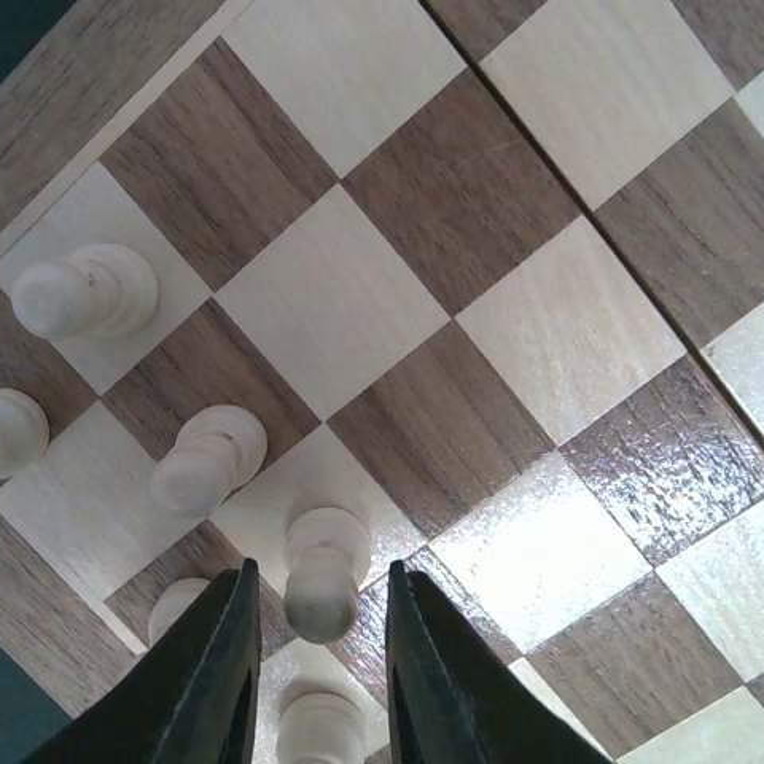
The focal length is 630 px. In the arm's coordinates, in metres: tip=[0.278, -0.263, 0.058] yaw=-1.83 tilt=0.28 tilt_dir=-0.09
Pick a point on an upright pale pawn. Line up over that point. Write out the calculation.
Upright pale pawn: pixel (322, 586)
Going straight down, the gripper lands at: (325, 601)
Gap right in the picture ≈ 0.000 m
Gap up in the picture ≈ 0.004 m
Picture right, in the arm's axes = (cos(yaw), sin(yaw)) = (cos(-1.83), sin(-1.83)) = (-0.256, -0.967)
Picture up, in the arm's axes = (-sin(yaw), cos(yaw)) = (0.967, -0.256)
Move = gap right · picture right + gap up · picture up = 0.000 · (-0.256, -0.967) + 0.004 · (0.967, -0.256) = (0.004, -0.001) m
Target = tip + move = (0.278, -0.263) + (0.004, -0.001) = (0.282, -0.264) m
Length of the move = √(0.004² + (-0.001)²) = 0.004 m
Lined up to begin with (within 0.02 m)? 0.004 < 0.02, so yes
